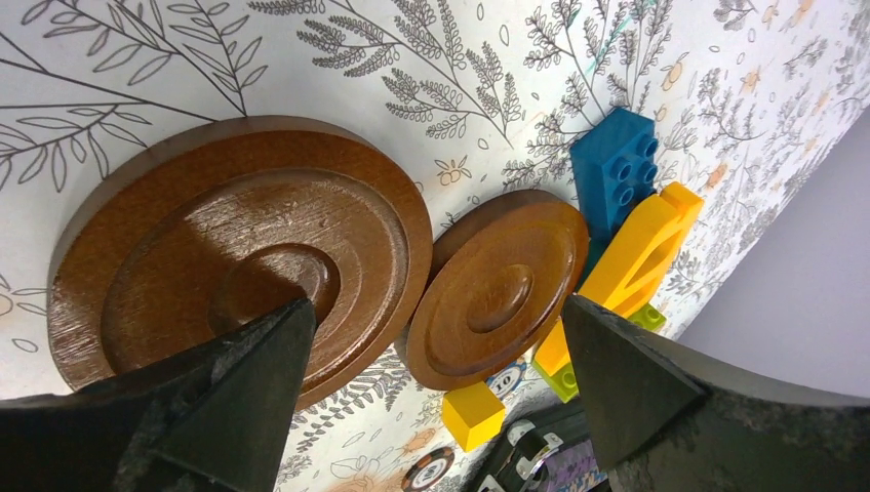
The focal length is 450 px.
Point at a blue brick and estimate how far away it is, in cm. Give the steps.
Position in the image: (615, 168)
Edges: (575, 181), (655, 167)
Apparent size = √((655 - 575)² + (181 - 167)²) = 81 px
Real size ≈ 3.4 cm
Depth = focal length × real size / apparent size = 450 × 3.4 / 81 = 18.9 cm
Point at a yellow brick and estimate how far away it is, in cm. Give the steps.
Position in the image: (472, 410)
Edges: (448, 428), (497, 398)
Apparent size = √((497 - 448)² + (428 - 398)²) = 57 px
Real size ≈ 3.3 cm
Depth = focal length × real size / apparent size = 450 × 3.3 / 57 = 26.1 cm
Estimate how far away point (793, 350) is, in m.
0.45
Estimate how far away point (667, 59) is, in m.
0.20
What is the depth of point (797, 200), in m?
0.47
